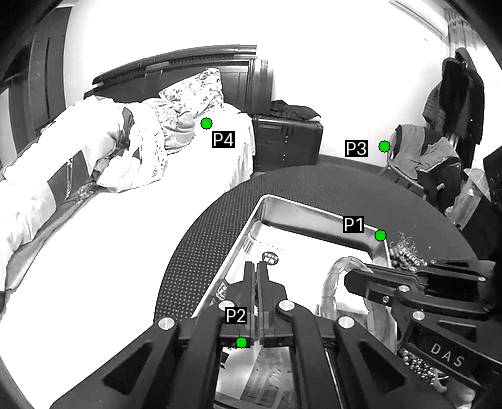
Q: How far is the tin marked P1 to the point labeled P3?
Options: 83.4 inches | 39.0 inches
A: 83.4 inches
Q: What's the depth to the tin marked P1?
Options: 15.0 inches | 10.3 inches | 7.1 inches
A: 7.1 inches
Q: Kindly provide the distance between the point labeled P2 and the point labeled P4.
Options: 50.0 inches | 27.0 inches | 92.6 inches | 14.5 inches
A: 50.0 inches
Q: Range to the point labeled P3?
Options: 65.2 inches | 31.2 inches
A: 65.2 inches
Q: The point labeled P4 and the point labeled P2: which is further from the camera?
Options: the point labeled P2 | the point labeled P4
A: the point labeled P4
